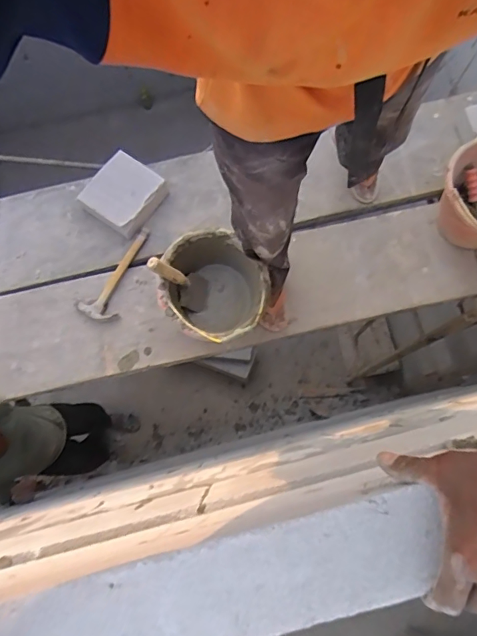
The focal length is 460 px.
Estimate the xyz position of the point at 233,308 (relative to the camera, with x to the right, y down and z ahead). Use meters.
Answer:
(-0.016, -0.028, 1.326)

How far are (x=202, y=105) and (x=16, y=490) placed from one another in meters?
1.92

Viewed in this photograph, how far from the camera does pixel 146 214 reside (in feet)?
4.72

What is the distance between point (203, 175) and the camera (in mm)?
1509

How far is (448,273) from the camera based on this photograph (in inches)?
56.03

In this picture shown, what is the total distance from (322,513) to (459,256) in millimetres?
1290

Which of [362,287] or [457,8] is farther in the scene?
[362,287]

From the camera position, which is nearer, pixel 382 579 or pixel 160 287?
pixel 382 579

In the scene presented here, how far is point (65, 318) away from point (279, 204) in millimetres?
873

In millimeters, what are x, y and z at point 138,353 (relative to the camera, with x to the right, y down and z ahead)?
(-300, 106, 1370)

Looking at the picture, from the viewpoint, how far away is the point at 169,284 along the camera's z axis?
4.118 feet

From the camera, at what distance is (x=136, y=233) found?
1.45 meters

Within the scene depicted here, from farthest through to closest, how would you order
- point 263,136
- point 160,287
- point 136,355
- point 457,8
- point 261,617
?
point 136,355
point 160,287
point 263,136
point 261,617
point 457,8

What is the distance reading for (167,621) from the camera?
0.33 metres

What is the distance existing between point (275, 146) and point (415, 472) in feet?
1.55

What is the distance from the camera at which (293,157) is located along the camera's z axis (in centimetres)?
70.6

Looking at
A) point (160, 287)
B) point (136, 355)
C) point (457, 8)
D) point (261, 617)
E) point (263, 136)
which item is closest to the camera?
point (457, 8)

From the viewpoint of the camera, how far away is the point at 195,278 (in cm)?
135.2

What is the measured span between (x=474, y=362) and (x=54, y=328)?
6.551ft

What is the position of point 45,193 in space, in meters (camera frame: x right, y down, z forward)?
(-0.641, -0.415, 1.528)

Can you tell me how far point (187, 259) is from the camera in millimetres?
1301

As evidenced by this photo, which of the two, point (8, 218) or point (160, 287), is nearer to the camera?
point (160, 287)

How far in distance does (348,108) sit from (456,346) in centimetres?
225.6
